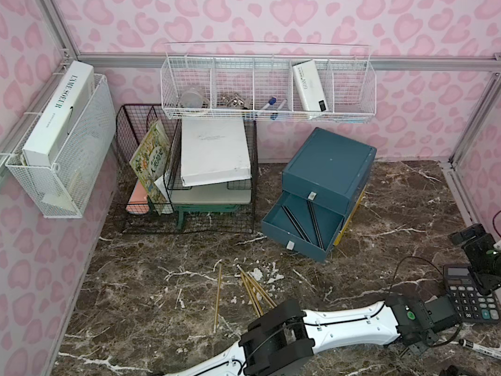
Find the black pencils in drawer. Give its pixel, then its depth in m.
(299, 230), 0.951 m
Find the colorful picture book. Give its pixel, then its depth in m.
(149, 162), 1.000 m
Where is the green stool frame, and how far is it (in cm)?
(180, 209), 97.7 cm
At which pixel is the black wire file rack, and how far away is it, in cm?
(174, 175), 94.9 cm
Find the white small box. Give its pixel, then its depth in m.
(306, 73), 0.926 m
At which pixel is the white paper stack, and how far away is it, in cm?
(212, 152), 90.4 cm
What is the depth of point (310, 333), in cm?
54.9
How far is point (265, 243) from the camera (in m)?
1.024
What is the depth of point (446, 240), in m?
1.021
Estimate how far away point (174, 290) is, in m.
0.936
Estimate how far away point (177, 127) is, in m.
0.983
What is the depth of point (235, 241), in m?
1.026
